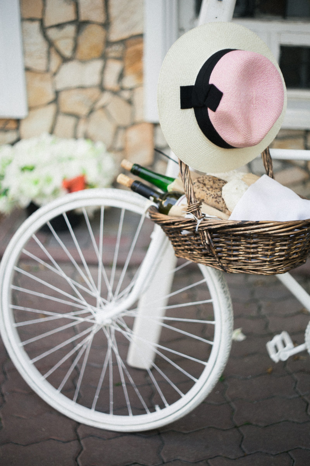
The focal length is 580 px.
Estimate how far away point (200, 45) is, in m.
1.433
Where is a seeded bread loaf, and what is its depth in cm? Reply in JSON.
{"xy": [211, 191], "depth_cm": 153.8}
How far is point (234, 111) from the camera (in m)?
1.375
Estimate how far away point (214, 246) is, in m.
1.416
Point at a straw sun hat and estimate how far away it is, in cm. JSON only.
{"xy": [220, 96], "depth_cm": 136.3}
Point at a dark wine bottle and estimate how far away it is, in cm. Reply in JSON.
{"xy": [153, 194], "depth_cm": 160.4}
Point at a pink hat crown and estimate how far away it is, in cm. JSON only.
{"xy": [235, 98], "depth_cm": 136.9}
